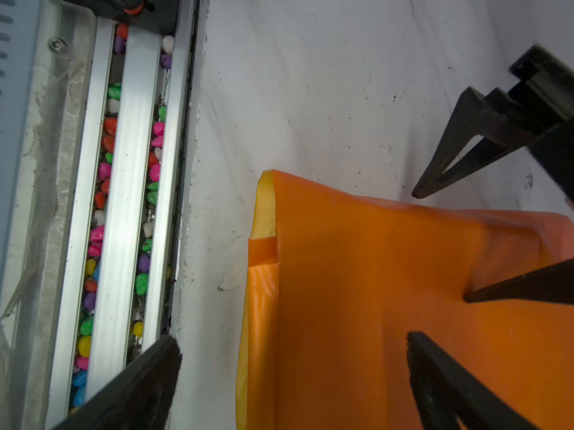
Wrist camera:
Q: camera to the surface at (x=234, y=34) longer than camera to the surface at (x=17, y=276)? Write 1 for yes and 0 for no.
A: 1
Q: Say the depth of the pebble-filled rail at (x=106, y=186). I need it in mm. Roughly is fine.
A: Looks like 168 mm.
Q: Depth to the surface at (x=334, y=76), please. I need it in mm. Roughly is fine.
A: Roughly 221 mm from the viewpoint.
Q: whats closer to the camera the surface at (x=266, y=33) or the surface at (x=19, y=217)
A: I'd say the surface at (x=19, y=217).
